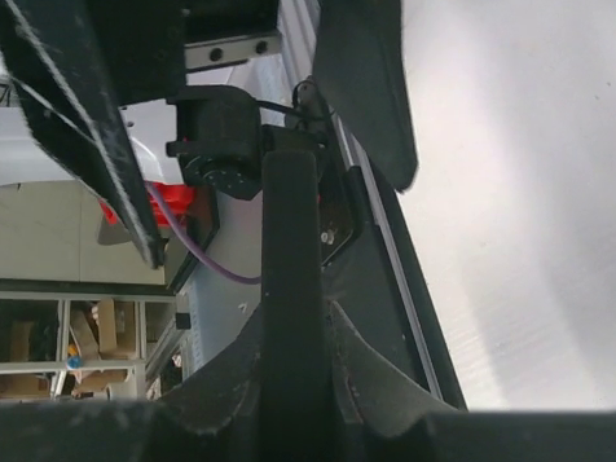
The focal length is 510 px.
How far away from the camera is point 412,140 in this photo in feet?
0.56

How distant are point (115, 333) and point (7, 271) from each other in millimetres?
606

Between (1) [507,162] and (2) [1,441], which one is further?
(1) [507,162]

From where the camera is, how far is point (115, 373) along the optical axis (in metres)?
2.66

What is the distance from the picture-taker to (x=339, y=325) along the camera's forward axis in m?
0.12

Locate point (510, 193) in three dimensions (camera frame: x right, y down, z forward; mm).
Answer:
(122, -22, 306)

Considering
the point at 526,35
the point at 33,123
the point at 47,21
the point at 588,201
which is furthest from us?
the point at 526,35

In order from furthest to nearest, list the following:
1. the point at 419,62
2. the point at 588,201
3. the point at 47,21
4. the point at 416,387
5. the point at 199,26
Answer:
1. the point at 419,62
2. the point at 588,201
3. the point at 199,26
4. the point at 47,21
5. the point at 416,387

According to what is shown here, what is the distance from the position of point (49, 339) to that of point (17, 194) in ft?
2.51

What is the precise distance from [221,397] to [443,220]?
299 mm

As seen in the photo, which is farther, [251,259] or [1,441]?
[251,259]

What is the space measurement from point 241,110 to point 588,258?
0.28m

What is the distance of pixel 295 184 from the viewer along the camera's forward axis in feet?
0.37

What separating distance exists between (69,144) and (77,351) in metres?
2.66

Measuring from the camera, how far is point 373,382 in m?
0.09

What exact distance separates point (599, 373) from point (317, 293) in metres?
0.22

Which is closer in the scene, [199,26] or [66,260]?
[199,26]

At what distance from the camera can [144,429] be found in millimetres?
36

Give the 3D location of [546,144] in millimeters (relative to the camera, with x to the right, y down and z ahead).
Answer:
(136, -49, 288)

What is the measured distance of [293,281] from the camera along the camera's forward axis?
0.10 metres

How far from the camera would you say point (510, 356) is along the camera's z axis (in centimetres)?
29.4

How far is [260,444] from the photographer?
83 millimetres

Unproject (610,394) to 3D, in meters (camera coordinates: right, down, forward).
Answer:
(0.147, 0.079, 0.241)
